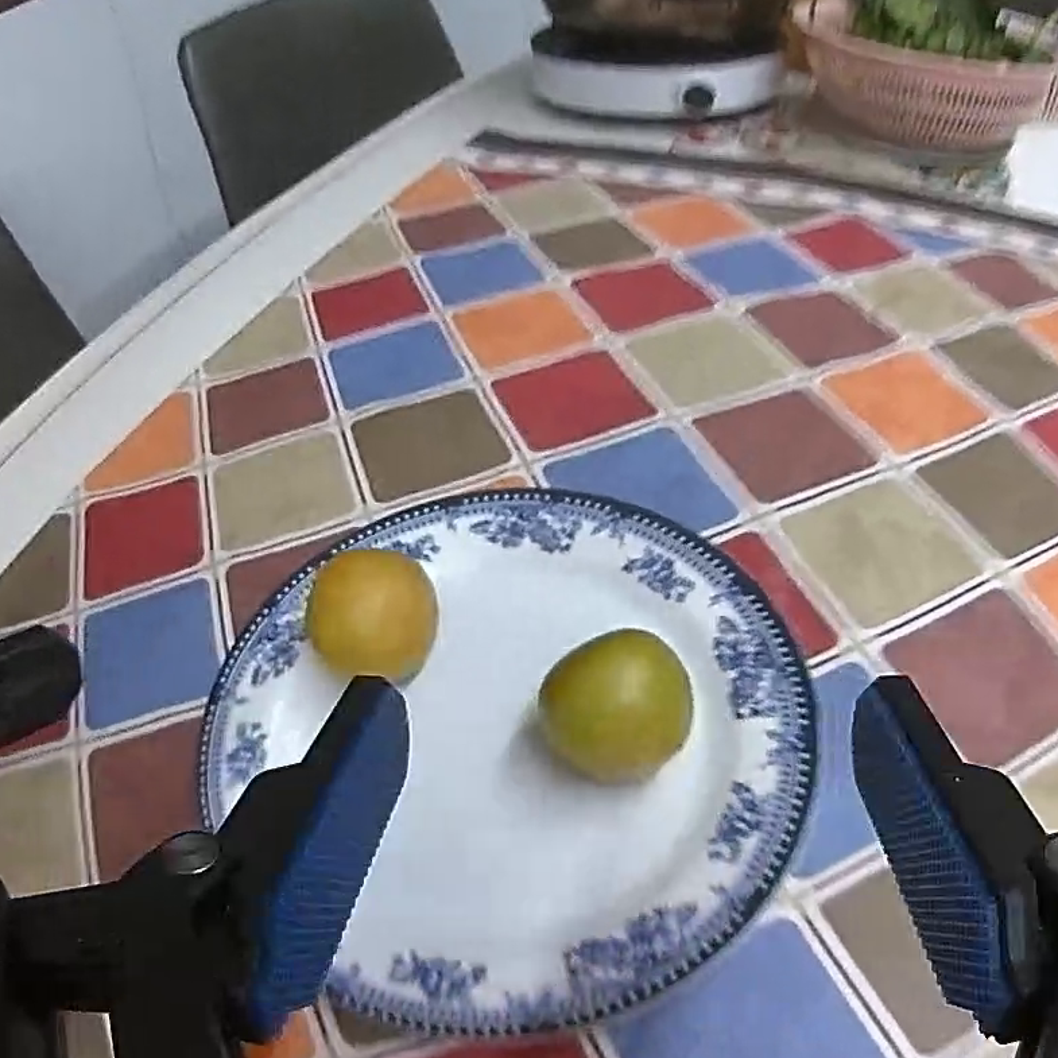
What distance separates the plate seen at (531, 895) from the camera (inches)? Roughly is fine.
9 in
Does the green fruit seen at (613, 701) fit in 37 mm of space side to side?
No
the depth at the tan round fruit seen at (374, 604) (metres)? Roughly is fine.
0.27 m
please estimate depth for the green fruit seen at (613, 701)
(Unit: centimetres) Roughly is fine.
24 cm
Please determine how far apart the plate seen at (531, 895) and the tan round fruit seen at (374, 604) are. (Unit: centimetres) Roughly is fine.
11 cm
